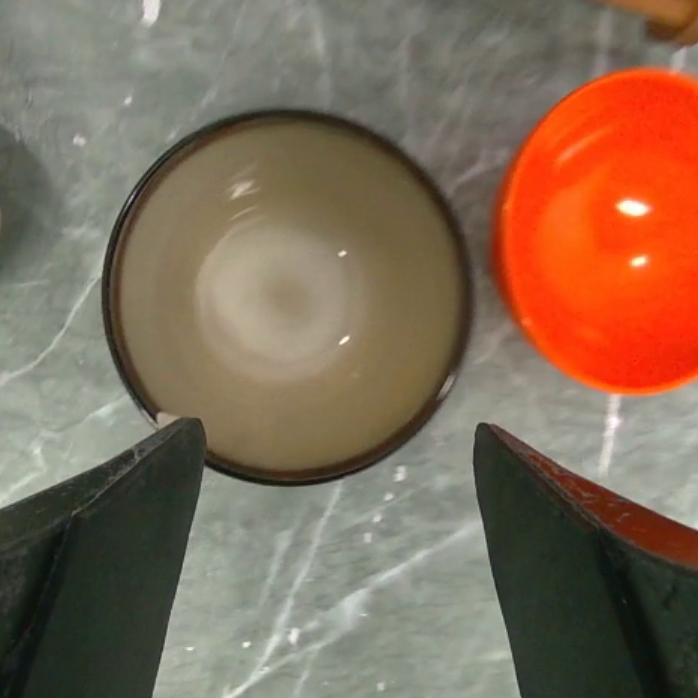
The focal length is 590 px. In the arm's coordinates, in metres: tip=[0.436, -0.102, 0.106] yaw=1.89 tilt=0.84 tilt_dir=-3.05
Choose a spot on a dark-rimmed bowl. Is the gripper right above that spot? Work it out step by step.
Dark-rimmed bowl: at (288, 292)
Going straight down, the gripper lands at: (309, 408)
Offset right in the picture ≈ -0.003 m
Offset up in the picture ≈ 0.042 m
Picture right, in the arm's axes = (cos(yaw), sin(yaw)) = (cos(1.89), sin(1.89)) = (-0.314, 0.949)
Picture up, in the arm's axes = (-sin(yaw), cos(yaw)) = (-0.949, -0.314)
Move = offset right × picture right + offset up × picture up = -0.003 × (-0.314, 0.949) + 0.042 × (-0.949, -0.314) = (-0.039, -0.016) m
Goal = tip + move = (0.436, -0.102) + (-0.039, -0.016) = (0.397, -0.118) m
Distance to move = √((-0.039)² + (-0.016)²) = 0.042 m
Lined up (within 0.02 m)? 0.042 ≥ 0.02, so no
